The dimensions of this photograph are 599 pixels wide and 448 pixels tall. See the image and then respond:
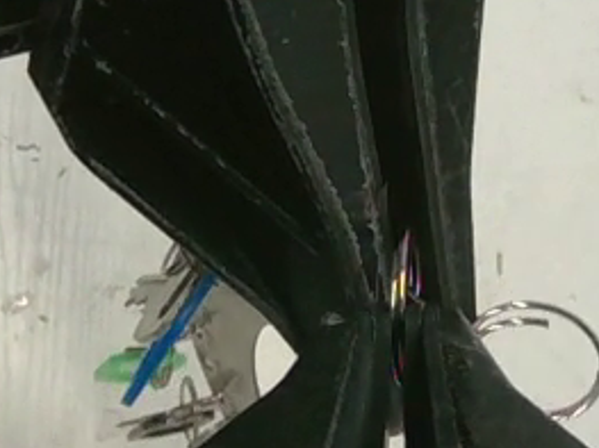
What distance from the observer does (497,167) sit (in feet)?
1.703

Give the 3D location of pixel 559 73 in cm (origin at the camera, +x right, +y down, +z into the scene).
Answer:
(15.1, -8.7, 55.7)

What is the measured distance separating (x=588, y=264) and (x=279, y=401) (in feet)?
1.519

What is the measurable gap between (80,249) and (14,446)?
0.262ft

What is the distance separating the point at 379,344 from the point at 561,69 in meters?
0.451

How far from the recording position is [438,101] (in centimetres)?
14.3

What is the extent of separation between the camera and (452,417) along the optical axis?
0.096 m

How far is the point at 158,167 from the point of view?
0.163 m

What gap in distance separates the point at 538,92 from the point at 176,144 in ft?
1.380

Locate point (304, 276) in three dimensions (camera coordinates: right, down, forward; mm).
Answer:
(1, 8, 154)

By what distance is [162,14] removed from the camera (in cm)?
14.5

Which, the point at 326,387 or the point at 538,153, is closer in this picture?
the point at 326,387

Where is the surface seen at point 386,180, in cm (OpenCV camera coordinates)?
(1.3, -0.7, 14.9)

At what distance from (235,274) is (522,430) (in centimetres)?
7.9

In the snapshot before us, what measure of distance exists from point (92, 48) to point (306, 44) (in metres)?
0.041

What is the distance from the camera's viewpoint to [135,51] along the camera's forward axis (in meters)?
0.151

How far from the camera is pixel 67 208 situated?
410 mm

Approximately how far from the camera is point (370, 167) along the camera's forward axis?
13.9 centimetres

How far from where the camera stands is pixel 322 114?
13.2cm
